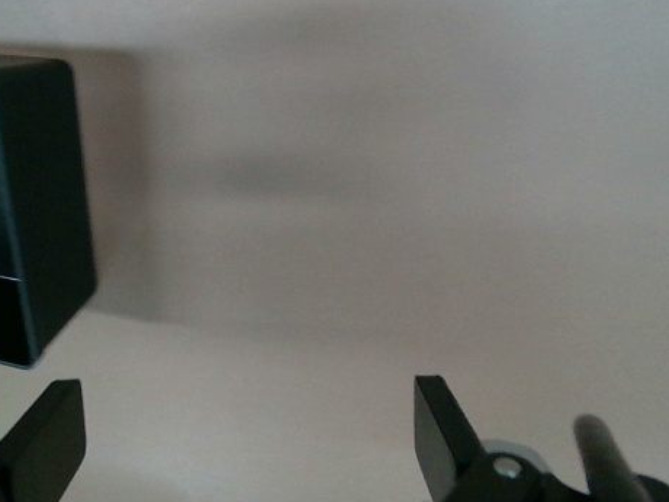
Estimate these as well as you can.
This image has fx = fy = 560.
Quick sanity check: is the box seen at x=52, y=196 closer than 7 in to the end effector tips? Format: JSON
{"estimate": false}
